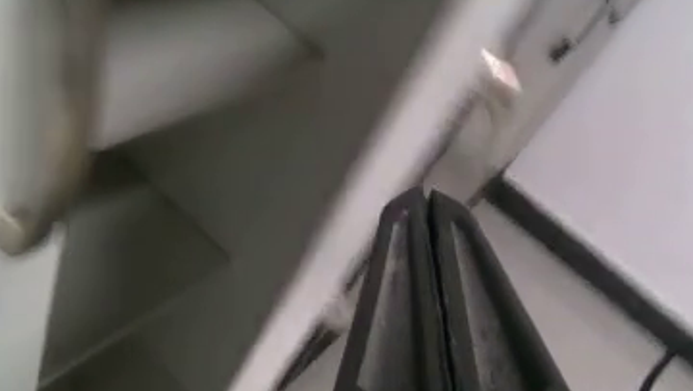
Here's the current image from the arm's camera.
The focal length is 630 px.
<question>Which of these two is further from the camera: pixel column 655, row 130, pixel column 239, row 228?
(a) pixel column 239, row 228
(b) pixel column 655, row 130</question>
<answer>b</answer>
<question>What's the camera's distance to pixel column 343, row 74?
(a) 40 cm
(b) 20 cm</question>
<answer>a</answer>
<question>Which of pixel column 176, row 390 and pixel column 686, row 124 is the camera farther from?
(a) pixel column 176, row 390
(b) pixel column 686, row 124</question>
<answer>b</answer>
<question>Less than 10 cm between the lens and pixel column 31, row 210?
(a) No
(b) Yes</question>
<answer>a</answer>
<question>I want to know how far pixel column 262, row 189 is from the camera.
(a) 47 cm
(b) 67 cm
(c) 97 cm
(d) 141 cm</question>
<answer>a</answer>
